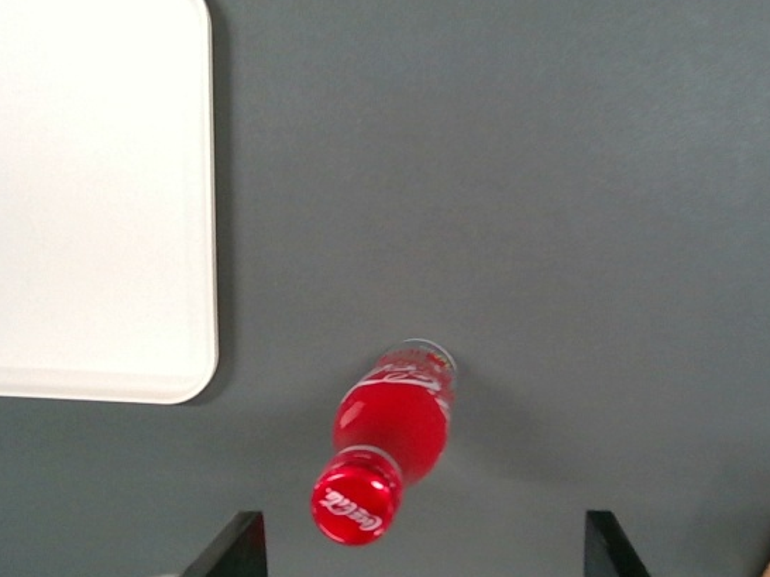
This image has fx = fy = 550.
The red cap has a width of 3.0 cm.
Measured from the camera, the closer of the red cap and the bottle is the red cap.
